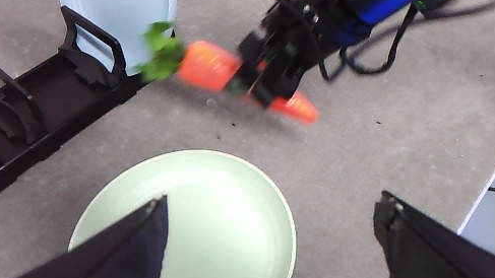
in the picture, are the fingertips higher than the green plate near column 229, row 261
yes
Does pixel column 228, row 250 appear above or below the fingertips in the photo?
below
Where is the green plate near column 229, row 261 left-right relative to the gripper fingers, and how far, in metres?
0.041m left
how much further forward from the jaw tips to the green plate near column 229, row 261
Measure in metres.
0.236m
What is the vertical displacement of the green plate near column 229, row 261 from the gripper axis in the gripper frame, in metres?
0.203m down
